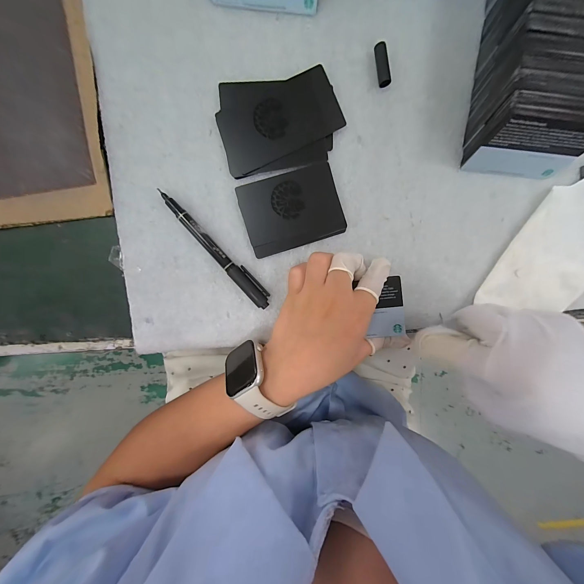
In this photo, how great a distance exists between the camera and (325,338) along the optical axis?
0.197 m

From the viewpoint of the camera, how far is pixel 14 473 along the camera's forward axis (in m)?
0.979

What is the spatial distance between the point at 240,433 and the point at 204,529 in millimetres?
73

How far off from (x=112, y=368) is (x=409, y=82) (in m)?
1.209

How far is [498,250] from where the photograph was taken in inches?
9.44

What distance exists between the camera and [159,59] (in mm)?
207

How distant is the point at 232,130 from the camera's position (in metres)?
0.214

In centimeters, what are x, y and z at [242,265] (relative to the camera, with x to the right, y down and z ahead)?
(-4.4, -2.4, 22.7)

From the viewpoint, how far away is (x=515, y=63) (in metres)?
0.181

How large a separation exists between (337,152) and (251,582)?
0.295m

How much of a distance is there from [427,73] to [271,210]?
0.589 ft

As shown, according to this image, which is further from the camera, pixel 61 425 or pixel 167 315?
pixel 61 425

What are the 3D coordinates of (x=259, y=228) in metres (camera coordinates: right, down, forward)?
(-0.029, -0.056, 0.225)

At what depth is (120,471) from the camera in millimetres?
218

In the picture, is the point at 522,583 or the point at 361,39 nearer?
the point at 522,583

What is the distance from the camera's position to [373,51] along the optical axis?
8.47 inches

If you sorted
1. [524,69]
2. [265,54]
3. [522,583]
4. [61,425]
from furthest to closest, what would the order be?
1. [61,425]
2. [265,54]
3. [524,69]
4. [522,583]

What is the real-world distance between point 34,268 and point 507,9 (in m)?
0.434

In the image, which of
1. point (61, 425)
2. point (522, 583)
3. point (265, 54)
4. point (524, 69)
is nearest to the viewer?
point (522, 583)

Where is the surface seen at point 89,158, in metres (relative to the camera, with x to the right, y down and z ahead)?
(-0.167, -0.110, 0.209)

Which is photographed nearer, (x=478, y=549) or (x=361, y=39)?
(x=478, y=549)

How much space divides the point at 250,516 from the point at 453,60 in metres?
0.383

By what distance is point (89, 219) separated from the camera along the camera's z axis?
21.8 centimetres
